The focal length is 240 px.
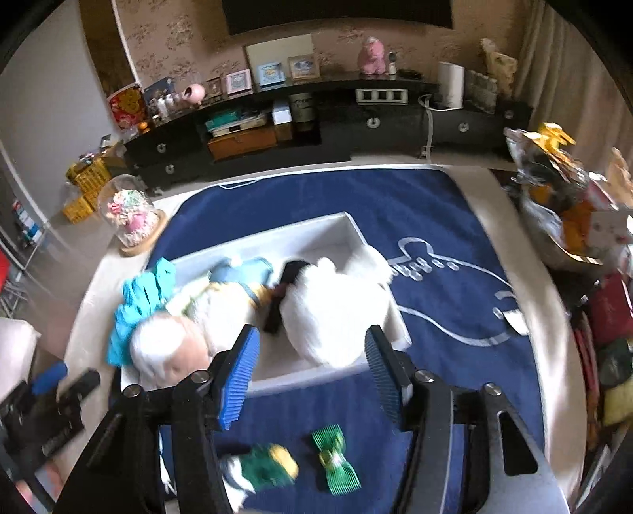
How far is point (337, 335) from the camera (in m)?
0.177

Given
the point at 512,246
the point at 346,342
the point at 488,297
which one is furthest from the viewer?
the point at 512,246

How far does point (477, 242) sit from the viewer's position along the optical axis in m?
0.286

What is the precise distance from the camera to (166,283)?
9.98 inches

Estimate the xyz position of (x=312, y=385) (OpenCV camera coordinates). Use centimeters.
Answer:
(0.4, 11.5, 21.9)

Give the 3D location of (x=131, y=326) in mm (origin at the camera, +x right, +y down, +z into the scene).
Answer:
(-187, 62, 201)

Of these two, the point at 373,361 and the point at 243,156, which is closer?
the point at 373,361

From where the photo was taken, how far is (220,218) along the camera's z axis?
394mm

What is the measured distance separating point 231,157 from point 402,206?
1.087 metres

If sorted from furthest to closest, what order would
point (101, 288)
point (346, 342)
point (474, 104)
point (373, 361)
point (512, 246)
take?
1. point (474, 104)
2. point (101, 288)
3. point (512, 246)
4. point (346, 342)
5. point (373, 361)

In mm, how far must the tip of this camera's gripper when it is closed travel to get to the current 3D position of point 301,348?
60

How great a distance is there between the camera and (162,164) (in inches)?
43.64

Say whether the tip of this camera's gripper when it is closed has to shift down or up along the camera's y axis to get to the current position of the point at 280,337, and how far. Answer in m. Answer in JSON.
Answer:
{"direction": "down", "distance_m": 0.035}

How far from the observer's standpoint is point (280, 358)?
23.8cm

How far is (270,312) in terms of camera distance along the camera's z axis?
23.3 centimetres

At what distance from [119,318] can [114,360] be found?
50 millimetres

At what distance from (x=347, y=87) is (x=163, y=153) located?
100.9 cm

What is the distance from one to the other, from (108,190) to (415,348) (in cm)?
53.9

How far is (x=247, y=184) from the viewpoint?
447 mm

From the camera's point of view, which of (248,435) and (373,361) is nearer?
(373,361)

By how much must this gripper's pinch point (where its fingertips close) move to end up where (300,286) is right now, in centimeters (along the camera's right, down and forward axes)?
(-0.8, -2.1, 7.1)

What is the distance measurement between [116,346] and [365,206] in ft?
1.262

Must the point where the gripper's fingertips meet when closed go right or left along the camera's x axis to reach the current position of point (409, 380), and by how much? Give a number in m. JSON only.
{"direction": "right", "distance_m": 0.033}

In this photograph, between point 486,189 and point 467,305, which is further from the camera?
point 486,189

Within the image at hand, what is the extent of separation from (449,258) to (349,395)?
0.210 m

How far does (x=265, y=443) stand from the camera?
187 millimetres

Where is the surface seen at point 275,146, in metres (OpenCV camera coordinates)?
(-0.169, -0.626, 1.133)
